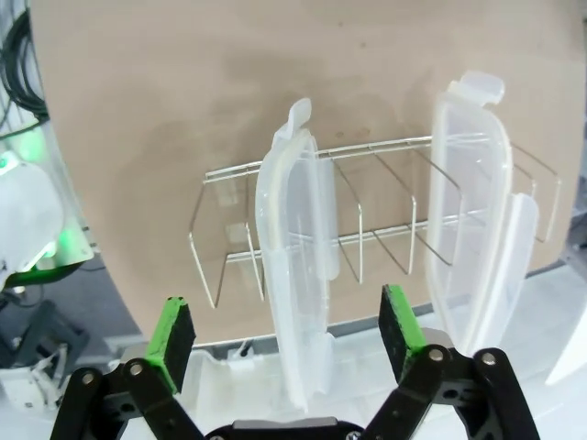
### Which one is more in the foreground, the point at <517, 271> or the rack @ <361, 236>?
point at <517, 271>

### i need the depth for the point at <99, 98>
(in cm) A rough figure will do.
25

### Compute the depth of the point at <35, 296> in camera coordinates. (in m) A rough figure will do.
1.45

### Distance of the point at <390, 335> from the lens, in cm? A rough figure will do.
12

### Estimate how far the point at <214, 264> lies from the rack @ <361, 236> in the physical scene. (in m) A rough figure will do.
0.15

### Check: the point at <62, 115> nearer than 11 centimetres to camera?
no

